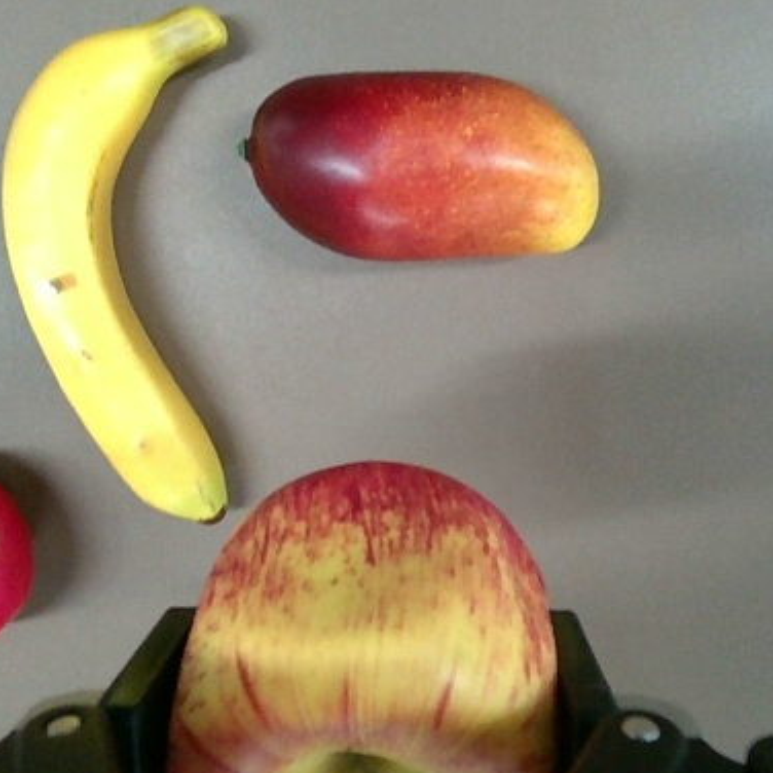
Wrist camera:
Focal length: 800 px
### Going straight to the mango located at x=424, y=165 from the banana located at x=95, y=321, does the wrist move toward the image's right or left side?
Right

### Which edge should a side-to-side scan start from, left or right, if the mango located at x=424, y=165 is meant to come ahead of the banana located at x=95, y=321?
Right

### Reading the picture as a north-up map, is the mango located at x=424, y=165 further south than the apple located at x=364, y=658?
No

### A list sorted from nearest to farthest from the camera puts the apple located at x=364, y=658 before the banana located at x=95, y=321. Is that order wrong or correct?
Correct

